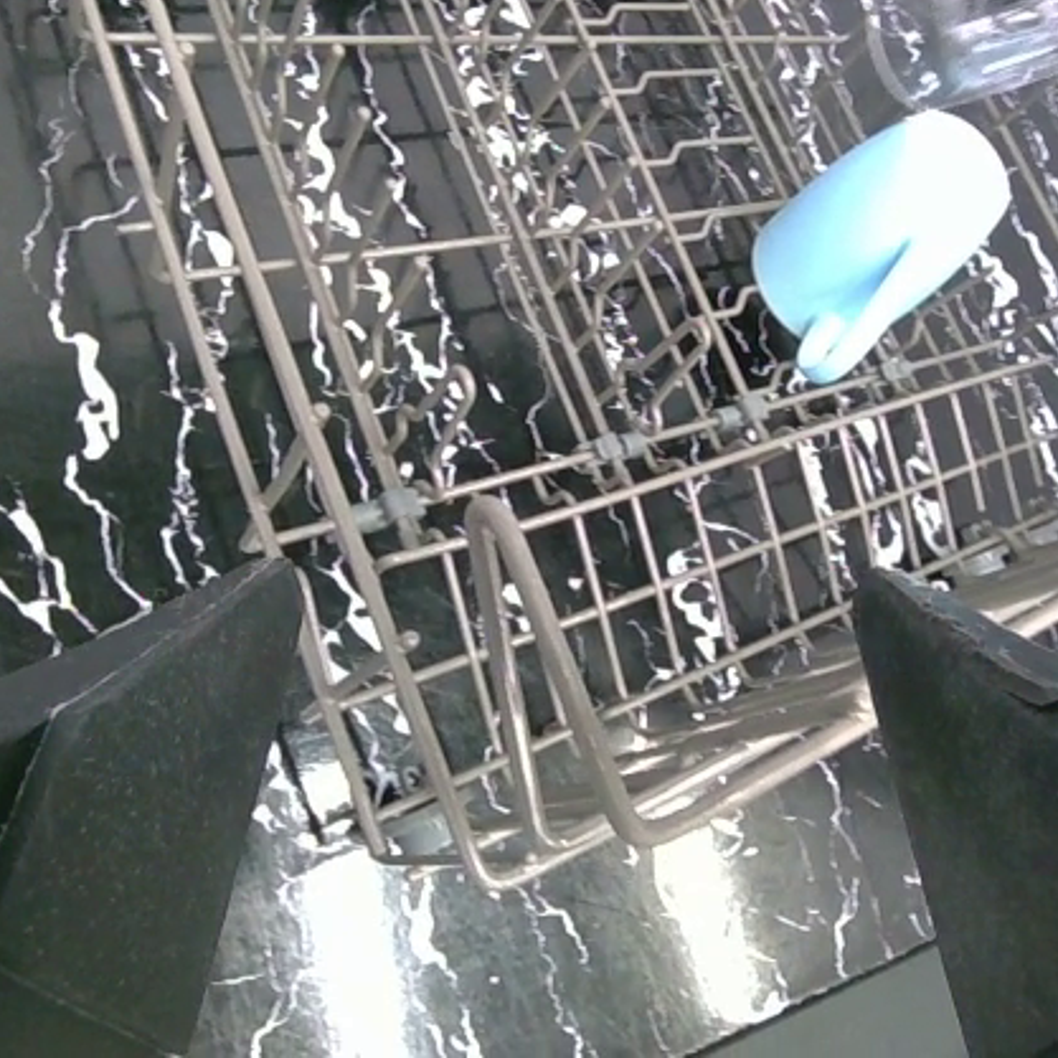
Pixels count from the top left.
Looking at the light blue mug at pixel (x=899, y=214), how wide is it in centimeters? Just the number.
7.7
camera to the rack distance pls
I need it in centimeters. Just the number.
45.6
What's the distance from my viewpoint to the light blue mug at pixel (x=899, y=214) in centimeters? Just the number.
43.1
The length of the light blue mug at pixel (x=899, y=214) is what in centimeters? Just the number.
12.1
